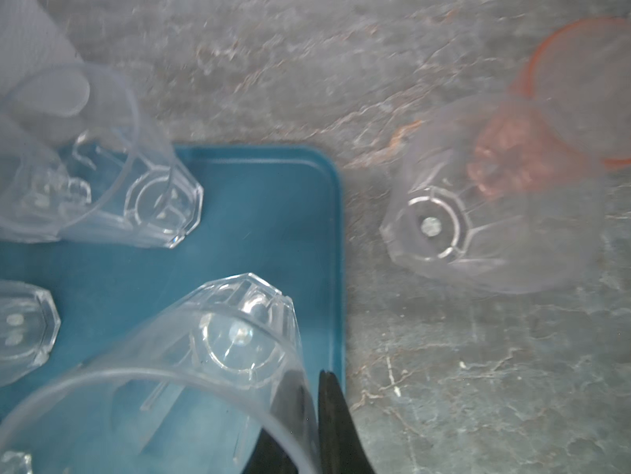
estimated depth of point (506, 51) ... 8.9 inches.
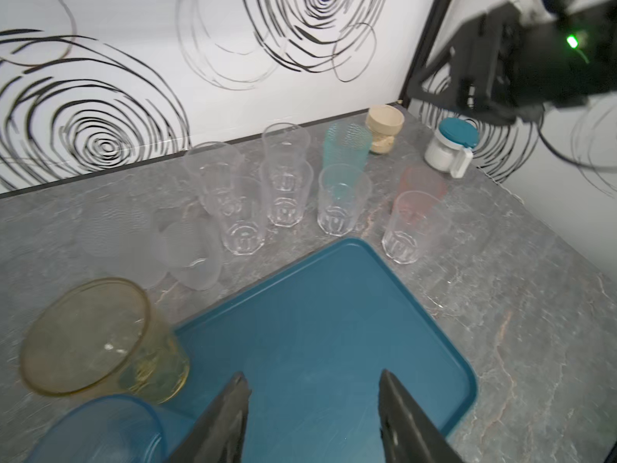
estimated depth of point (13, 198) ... 17.1 inches.
